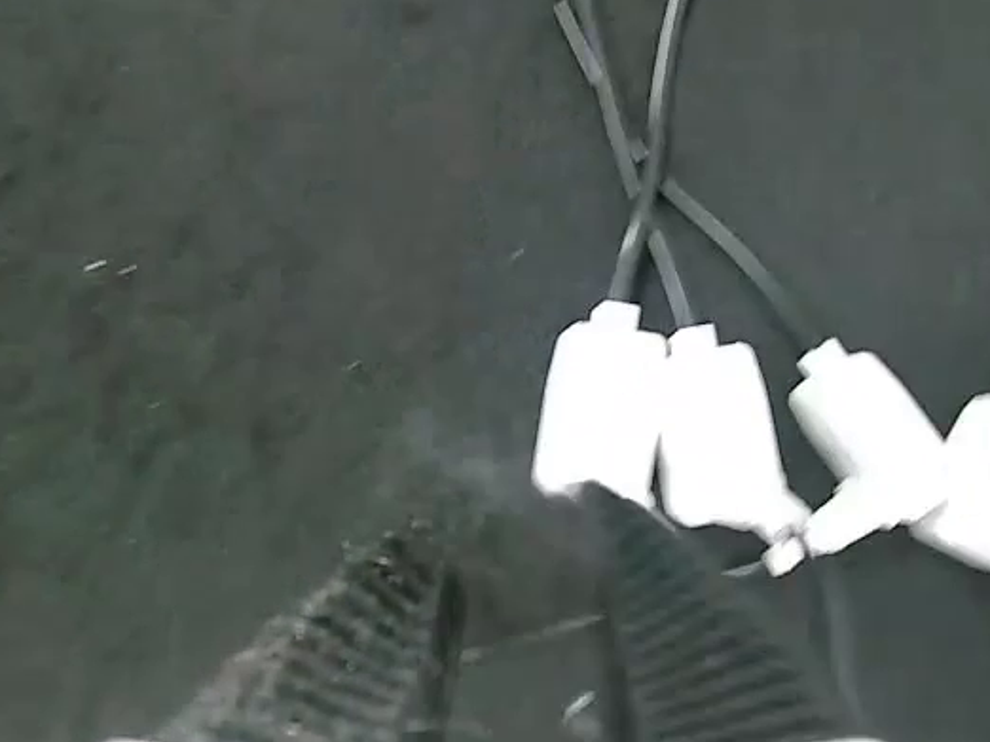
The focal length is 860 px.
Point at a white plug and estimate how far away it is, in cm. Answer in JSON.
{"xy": [604, 397], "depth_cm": 22.5}
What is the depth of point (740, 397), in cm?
23.9
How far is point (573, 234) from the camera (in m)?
0.260
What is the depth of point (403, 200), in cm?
25.2
